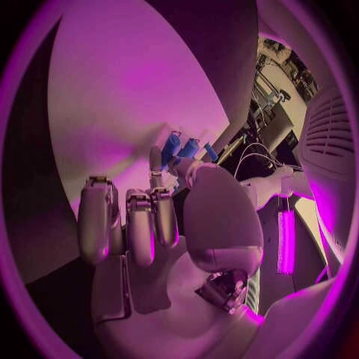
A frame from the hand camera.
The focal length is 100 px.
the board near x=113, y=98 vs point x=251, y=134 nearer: board near x=113, y=98
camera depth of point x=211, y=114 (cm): 17.2
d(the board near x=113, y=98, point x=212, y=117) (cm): 18.3
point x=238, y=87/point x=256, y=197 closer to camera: point x=238, y=87
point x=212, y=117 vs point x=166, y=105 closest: point x=166, y=105
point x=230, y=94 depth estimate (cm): 16.3
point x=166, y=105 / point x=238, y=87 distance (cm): 18.8
